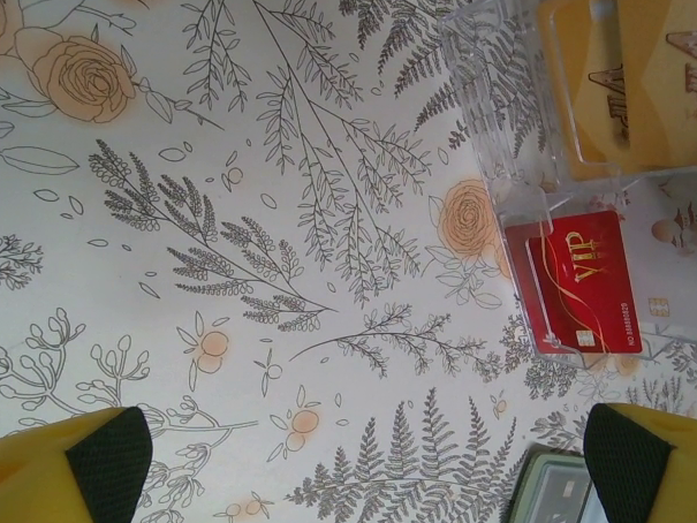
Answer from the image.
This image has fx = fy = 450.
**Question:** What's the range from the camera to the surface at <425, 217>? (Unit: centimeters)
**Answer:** about 21.9 centimeters

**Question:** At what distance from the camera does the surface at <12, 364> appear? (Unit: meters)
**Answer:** about 0.152 meters

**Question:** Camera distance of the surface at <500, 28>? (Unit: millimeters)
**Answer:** about 223 millimeters

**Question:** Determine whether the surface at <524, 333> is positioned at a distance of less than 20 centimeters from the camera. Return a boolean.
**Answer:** false

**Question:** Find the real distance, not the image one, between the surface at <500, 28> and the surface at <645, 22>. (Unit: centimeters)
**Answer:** about 6.8 centimeters

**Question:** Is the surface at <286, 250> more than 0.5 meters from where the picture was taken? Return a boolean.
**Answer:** false

